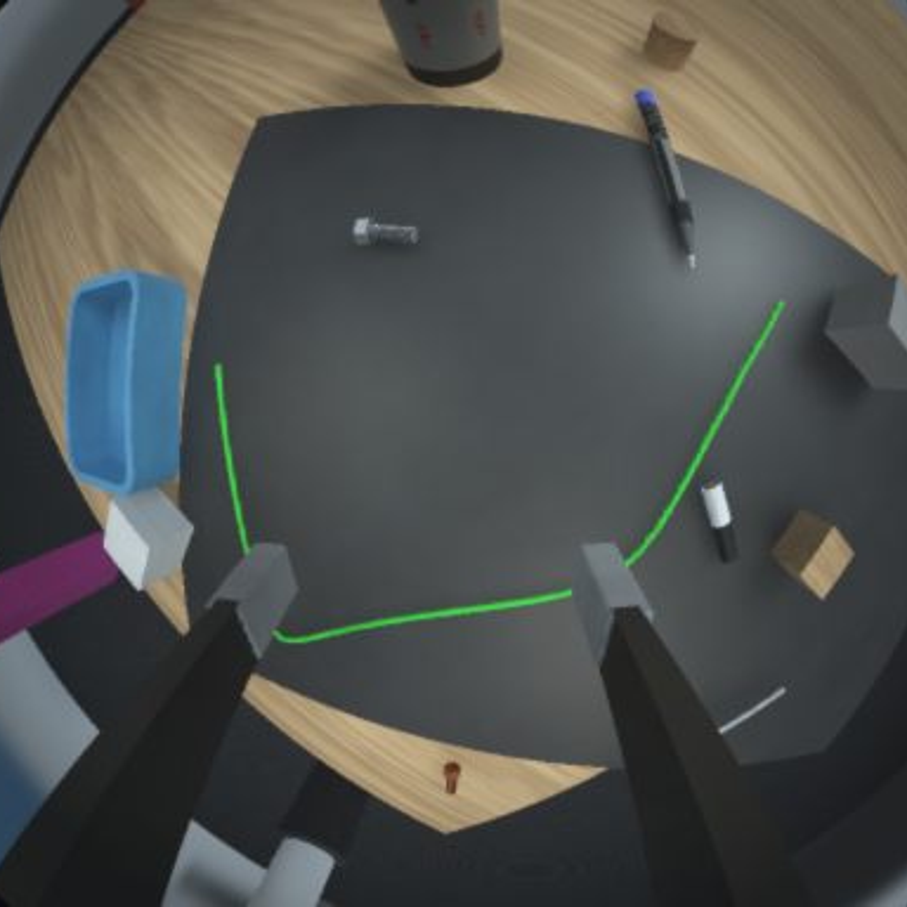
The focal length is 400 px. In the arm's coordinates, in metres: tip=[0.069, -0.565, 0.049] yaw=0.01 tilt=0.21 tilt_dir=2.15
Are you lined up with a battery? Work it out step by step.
Battery: at (721, 520)
Spot straight below the gripper: (469, 486)
Gap right in the image ≈ 0.124 m
Gap up in the image ≈ -0.015 m
Image right, in the arm's axes = (cos(yaw), sin(yaw)) = (cos(0.01), sin(0.01)) = (1.000, 0.010)
Image up, in the arm's axes = (-sin(yaw), cos(yaw)) = (-0.010, 1.000)
Move = gap right × image right + gap up × image up = 0.124 × (1.000, 0.010) + (-0.015) × (-0.010, 1.000) = (0.124, -0.014) m
Goal = tip + move = (0.069, -0.565) + (0.124, -0.014) = (0.193, -0.579) m
Distance to move = √(0.124² + (-0.014)²) = 0.125 m
Lined up (within 0.02 m)? 0.125 ≥ 0.02, so no
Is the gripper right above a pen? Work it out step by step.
Pen: at (667, 171)
Spot straight below the gripper: (469, 486)
Gap right in the image ≈ 0.100 m
Gap up in the image ≈ 0.154 m
Image right, in the arm's axes = (cos(yaw), sin(yaw)) = (cos(0.01), sin(0.01)) = (1.000, 0.010)
Image up, in the arm's axes = (-sin(yaw), cos(yaw)) = (-0.010, 1.000)
Move = gap right × image right + gap up × image up = 0.100 × (1.000, 0.010) + 0.154 × (-0.010, 1.000) = (0.098, 0.155) m
Goal = tip + move = (0.069, -0.565) + (0.098, 0.155) = (0.167, -0.410) m
Distance to move = √(0.098² + 0.155²) = 0.183 m
Lined up (within 0.02 m)? 0.183 ≥ 0.02, so no
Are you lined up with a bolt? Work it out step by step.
Bolt: at (381, 232)
Spot straight below the gripper: (469, 486)
Gap right in the image ≈ -0.037 m
Gap up in the image ≈ 0.120 m
Image right, in the arm's axes = (cos(yaw), sin(yaw)) = (cos(0.01), sin(0.01)) = (1.000, 0.010)
Image up, in the arm's axes = (-sin(yaw), cos(yaw)) = (-0.010, 1.000)
Move = gap right × image right + gap up × image up = -0.037 × (1.000, 0.010) + 0.120 × (-0.010, 1.000) = (-0.038, 0.120) m
Goal = tip + move = (0.069, -0.565) + (-0.038, 0.120) = (0.031, -0.445) m
Distance to move = √((-0.038)² + 0.120²) = 0.126 m
Lined up (within 0.02 m)? 0.126 ≥ 0.02, so no
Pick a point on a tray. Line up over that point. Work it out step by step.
Tray: at (105, 381)
Spot straight below the gripper: (469, 486)
Gap right in the image ≈ -0.266 m
Gap up in the image ≈ 0.069 m
Image right, in the arm's axes = (cos(yaw), sin(yaw)) = (cos(0.01), sin(0.01)) = (1.000, 0.010)
Image up, in the arm's axes = (-sin(yaw), cos(yaw)) = (-0.010, 1.000)
Move = gap right × image right + gap up × image up = -0.266 × (1.000, 0.010) + 0.069 × (-0.010, 1.000) = (-0.267, 0.066) m
Goal = tip + move = (0.069, -0.565) + (-0.267, 0.066) = (-0.198, -0.499) m
Distance to move = √((-0.267)² + 0.066²) = 0.275 m
Lined up to begin with (within 0.02 m)? 0.275 ≥ 0.02, so no
